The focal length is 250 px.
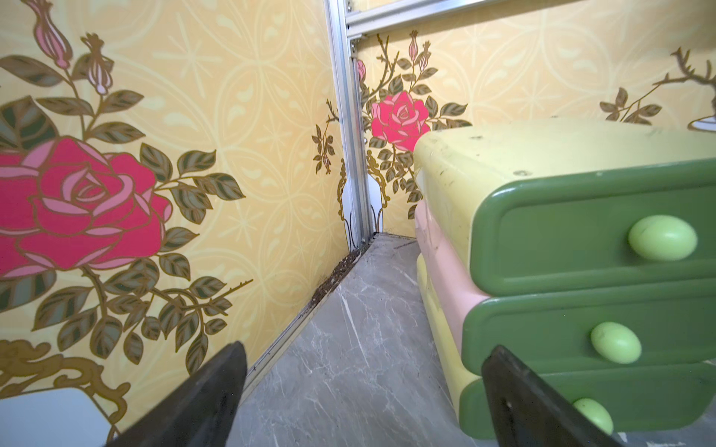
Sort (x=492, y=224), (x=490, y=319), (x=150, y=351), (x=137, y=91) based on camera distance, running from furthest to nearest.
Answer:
1. (x=150, y=351)
2. (x=137, y=91)
3. (x=490, y=319)
4. (x=492, y=224)

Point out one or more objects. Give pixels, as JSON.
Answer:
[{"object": "small rounded knobs", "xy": [662, 237]}]

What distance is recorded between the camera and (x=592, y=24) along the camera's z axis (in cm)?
34.4

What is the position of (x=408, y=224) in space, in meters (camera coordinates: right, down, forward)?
(0.115, 0.018, 0.588)

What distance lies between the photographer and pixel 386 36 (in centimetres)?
46.4

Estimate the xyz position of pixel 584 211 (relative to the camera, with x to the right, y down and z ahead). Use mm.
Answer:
(124, -3, 138)

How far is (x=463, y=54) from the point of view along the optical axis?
422 mm

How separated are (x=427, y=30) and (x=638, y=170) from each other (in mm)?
413

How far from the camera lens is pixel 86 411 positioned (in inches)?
8.48

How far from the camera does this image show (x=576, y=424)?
60 millimetres

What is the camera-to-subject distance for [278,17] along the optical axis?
1.193ft

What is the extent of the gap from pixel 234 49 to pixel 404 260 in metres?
0.408

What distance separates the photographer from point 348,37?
467 mm

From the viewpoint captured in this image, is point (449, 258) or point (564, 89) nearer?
point (449, 258)

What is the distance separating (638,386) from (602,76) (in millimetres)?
378

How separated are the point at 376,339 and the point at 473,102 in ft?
1.315

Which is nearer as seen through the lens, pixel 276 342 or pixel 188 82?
pixel 188 82

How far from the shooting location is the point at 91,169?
20.6cm
